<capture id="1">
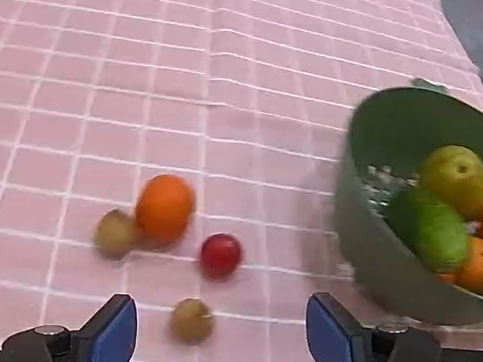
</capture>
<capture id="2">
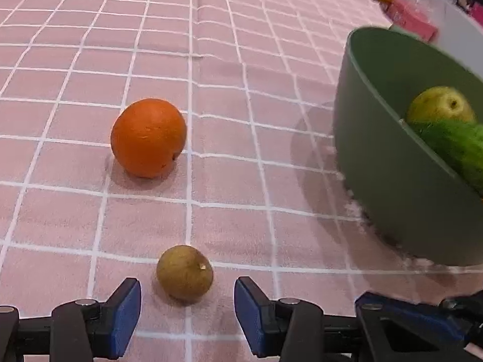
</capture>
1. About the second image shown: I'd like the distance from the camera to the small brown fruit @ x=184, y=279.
It's about 159 mm away.
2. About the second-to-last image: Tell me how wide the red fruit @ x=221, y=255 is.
29 mm, roughly.
